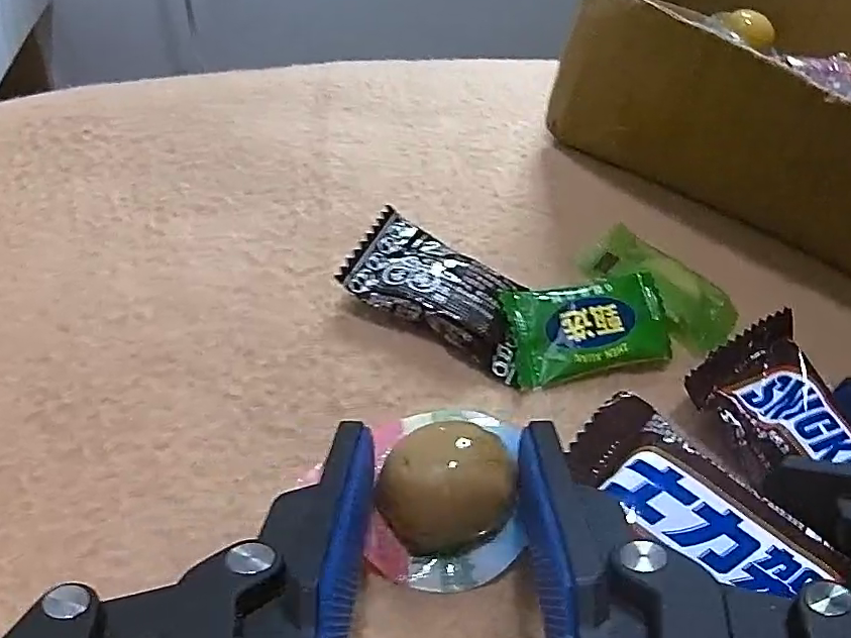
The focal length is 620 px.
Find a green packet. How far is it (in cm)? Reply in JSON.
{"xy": [601, 326], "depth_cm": 15.2}
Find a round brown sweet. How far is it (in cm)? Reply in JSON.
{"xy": [444, 491], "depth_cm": 11.2}
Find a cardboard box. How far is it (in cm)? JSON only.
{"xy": [662, 99], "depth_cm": 17.2}
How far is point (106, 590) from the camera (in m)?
0.100
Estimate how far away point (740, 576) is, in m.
0.102
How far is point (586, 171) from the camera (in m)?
0.200
